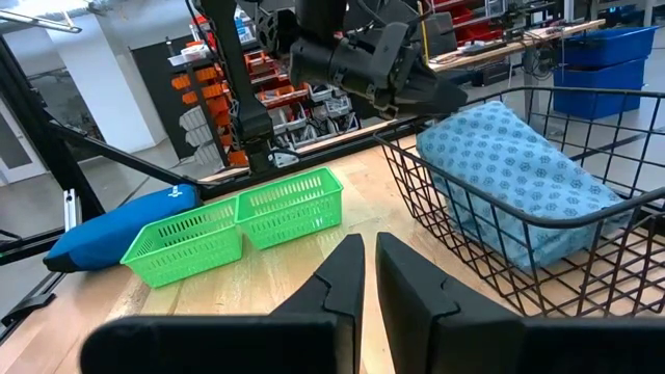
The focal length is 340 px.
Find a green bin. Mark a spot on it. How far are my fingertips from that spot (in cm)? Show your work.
Where the fingertips would meet: pixel (367, 245), depth ≈ 10.9 cm
Green bin: pixel (289, 208), depth ≈ 44.2 cm
Ahead = object depth − fingertip depth = 44.2 − 10.9 = 33.3 cm
Right of the fingertips ≈ -7.0 cm
Down from the fingertips ≈ 0.7 cm
Total distance = √(ahead² + right² + down²) = √(33.3² + (-7.0)² + 0.7²) = 34.0 cm
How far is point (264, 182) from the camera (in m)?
0.737
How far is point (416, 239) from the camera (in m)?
0.401
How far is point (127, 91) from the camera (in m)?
4.433
